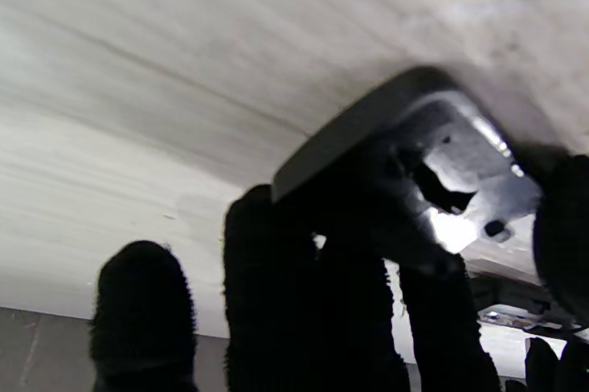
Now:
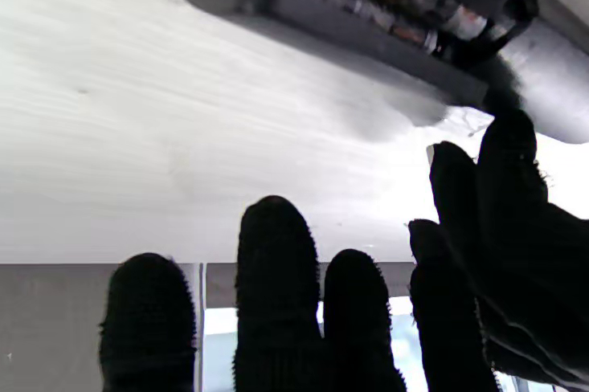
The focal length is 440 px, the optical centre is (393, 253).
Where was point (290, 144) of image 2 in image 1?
hidden
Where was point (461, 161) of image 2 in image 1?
[546, 356]
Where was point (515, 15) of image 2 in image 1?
[581, 321]
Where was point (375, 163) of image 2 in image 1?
[484, 331]
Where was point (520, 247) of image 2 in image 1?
out of view
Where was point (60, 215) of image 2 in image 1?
hidden
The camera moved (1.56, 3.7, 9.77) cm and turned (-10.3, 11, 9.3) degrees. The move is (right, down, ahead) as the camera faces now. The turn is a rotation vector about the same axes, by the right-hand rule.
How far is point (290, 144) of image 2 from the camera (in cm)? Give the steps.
In image 1: hidden, so can't triangulate
Estimated depth ≈ 18.0 cm
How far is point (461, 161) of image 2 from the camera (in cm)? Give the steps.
In image 1: (546, 356)
Lens distortion: small
With the camera's turn undone = (546, 356) rotated by (10.3, -11, -9.3) degrees = (461, 255)
Shift in y = 255 − 161 = 94 px
Pixels from centre = 255 − 253 = 2 px
Depth = (focal length × move down − pixels from centre × move ahead) ÷ shift = (440 × 3.7 − 2 × 9.77) ÷ 94 = (1628 − 19.54) ÷ 94 = 1608.46 ÷ 94 = 17.1 cm
